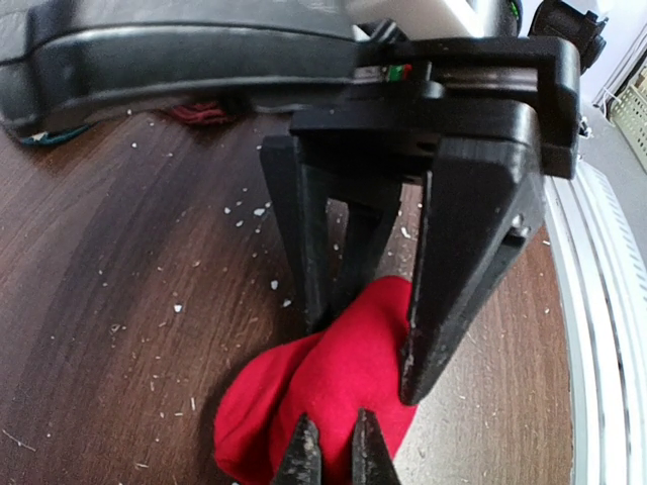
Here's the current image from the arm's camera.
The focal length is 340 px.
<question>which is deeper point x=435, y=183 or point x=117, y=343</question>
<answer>point x=117, y=343</answer>
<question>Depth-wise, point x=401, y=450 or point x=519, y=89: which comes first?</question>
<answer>point x=519, y=89</answer>
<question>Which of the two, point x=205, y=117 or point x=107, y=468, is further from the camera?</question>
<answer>point x=205, y=117</answer>
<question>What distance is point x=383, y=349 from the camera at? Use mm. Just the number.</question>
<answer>93</answer>
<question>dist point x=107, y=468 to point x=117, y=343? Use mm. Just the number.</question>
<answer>49</answer>
